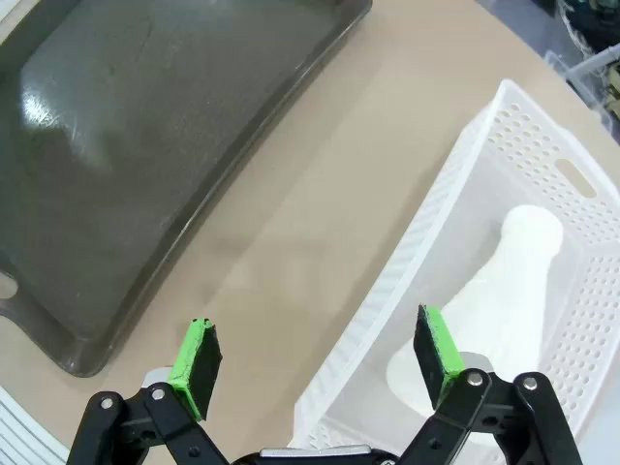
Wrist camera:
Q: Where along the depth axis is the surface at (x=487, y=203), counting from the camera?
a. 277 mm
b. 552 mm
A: a
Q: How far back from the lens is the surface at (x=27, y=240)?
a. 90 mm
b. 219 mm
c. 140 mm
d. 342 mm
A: b
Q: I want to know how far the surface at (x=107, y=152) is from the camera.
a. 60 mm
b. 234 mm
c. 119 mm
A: b
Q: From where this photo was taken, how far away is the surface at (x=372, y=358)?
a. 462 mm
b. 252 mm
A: b
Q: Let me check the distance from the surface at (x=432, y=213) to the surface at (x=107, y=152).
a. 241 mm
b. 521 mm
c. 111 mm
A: a
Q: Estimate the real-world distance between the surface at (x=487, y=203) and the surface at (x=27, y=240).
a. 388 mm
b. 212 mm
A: a
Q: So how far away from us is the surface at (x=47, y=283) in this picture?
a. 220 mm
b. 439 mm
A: a
